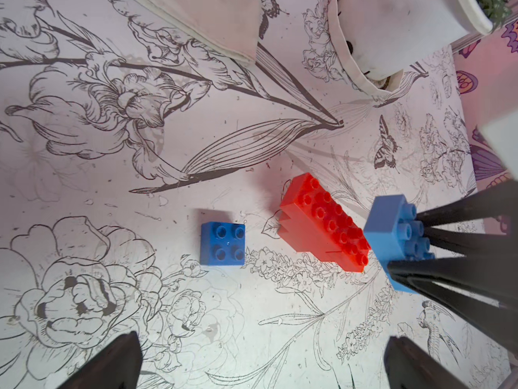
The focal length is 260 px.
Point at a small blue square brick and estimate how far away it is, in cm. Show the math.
Pixel: (224, 237)
Endpoints: (200, 243), (244, 244)
Apparent size = sqrt((244 - 200)**2 + (244 - 243)**2) = 44 px
Actual size ~ 3.5 cm
Depth = focal length * actual size / apparent size = 260 * 3.5 / 44 = 20.7 cm
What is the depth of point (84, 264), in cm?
16.9
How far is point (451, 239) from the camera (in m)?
0.178
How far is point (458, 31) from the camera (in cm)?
30.6
